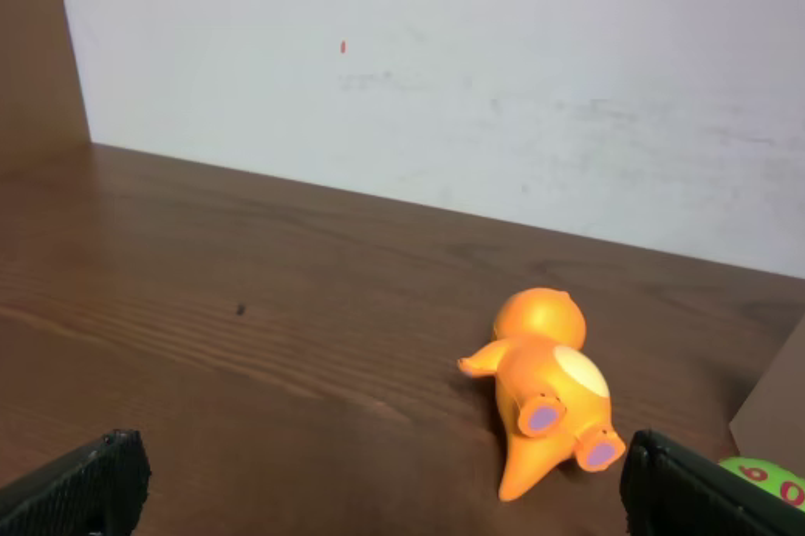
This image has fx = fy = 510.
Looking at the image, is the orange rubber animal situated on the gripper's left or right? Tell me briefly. My answer: right.
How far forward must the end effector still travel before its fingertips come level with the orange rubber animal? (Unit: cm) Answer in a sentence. The orange rubber animal is 14.3 cm ahead.
